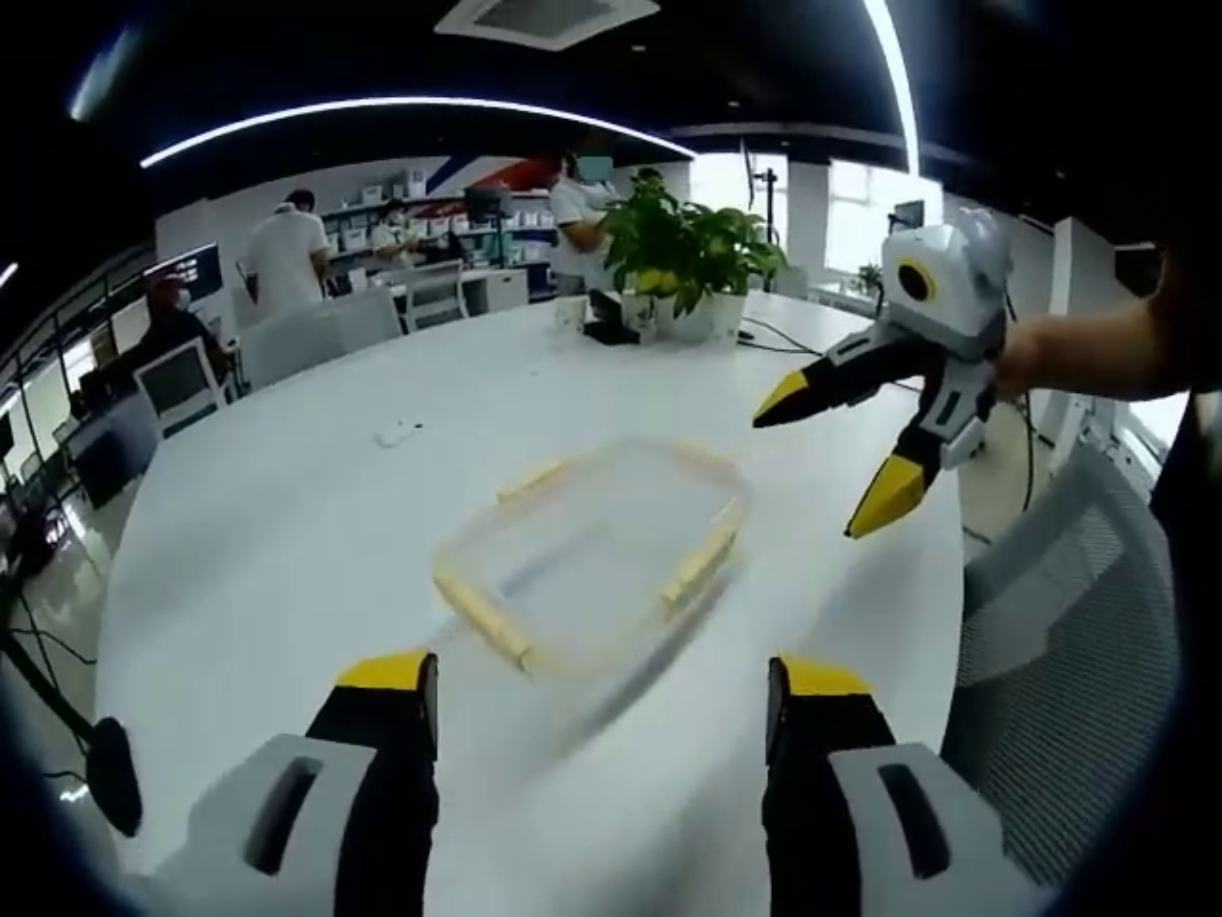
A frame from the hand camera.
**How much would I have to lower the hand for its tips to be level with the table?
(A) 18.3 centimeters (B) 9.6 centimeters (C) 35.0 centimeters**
B

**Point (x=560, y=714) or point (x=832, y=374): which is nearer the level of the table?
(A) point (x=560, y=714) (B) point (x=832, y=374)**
A

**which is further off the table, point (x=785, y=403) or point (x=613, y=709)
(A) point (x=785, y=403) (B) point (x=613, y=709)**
A

